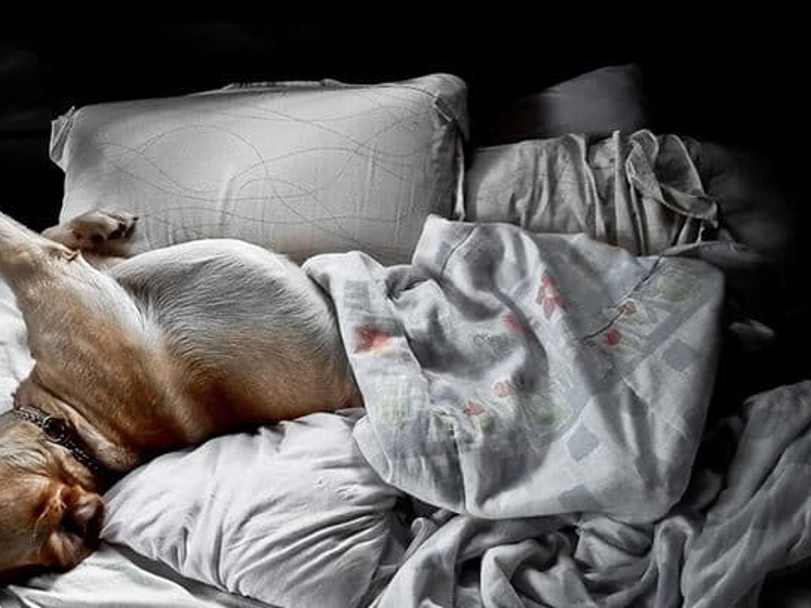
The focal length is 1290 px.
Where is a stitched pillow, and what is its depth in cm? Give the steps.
Location: (273, 163)
Endpoints: (60, 166), (460, 160)
Size in pixels = √((460 − 60)² + (166 − 160)²) = 400 px
Physical size ≈ 62.0 cm
Depth = focal length × physical size / size in pixels = 1290 × 62.0 / 400 = 199.9 cm
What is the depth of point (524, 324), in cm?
183.2
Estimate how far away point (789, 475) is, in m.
1.590
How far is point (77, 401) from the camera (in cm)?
188.0
